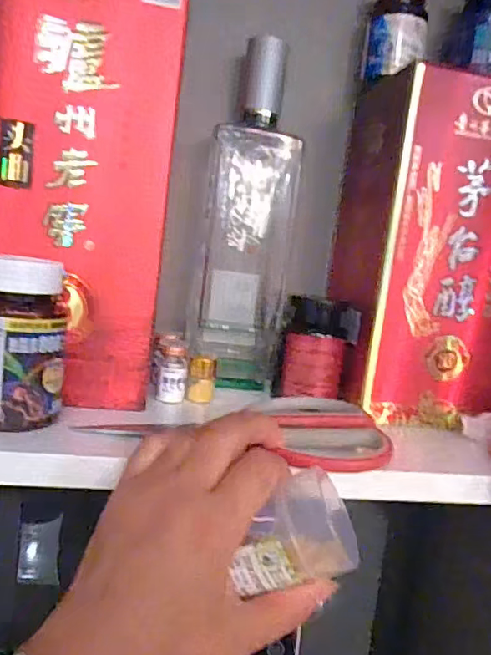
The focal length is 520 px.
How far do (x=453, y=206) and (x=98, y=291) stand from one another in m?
0.255

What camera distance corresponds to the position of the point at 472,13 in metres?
0.428

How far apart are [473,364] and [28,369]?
311mm

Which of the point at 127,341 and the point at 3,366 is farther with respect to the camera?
the point at 127,341

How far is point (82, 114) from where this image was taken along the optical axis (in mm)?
318

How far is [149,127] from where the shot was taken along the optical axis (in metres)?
0.325

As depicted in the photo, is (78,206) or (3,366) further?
(78,206)

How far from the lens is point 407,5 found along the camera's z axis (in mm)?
428

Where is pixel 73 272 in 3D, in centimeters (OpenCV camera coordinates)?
(-10.8, -3.4, 32.8)

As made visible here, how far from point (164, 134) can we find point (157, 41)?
54 mm

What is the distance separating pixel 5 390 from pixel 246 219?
261 millimetres

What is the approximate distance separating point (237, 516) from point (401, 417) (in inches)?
7.57

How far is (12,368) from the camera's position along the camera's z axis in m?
0.281

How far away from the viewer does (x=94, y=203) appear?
324 millimetres

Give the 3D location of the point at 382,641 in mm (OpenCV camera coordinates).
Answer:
(152, 348, 578)

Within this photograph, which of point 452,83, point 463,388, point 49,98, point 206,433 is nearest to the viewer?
point 206,433

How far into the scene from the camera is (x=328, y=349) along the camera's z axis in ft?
1.338

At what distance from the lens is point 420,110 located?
0.361 metres

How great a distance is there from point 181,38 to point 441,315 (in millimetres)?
258

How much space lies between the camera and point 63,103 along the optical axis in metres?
0.315

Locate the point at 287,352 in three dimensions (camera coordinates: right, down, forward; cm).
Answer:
(3.3, 2.0, 40.9)

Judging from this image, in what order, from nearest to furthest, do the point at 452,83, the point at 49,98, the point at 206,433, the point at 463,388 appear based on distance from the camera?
the point at 206,433, the point at 49,98, the point at 452,83, the point at 463,388
